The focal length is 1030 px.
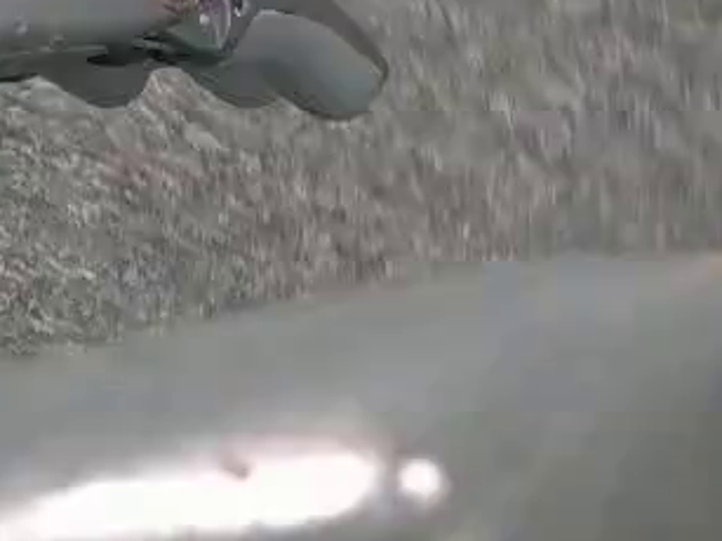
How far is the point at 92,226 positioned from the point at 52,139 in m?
0.053

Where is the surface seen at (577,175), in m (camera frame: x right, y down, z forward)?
(0.092, -0.041, 0.493)

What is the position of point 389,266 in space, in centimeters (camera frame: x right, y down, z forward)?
(1.1, -0.1, 50.4)

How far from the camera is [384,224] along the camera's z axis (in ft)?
1.654

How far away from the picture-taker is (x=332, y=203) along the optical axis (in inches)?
20.00

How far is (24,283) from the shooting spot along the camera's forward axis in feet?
1.737

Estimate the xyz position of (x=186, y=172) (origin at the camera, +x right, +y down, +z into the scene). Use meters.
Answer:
(-0.089, -0.050, 0.519)

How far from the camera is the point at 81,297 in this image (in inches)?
20.68

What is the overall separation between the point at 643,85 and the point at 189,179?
210 millimetres

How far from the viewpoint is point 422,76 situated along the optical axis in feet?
1.655

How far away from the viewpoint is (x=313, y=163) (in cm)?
51.0

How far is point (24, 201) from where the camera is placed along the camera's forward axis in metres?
0.531

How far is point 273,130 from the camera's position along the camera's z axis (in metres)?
0.513

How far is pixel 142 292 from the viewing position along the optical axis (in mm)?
521
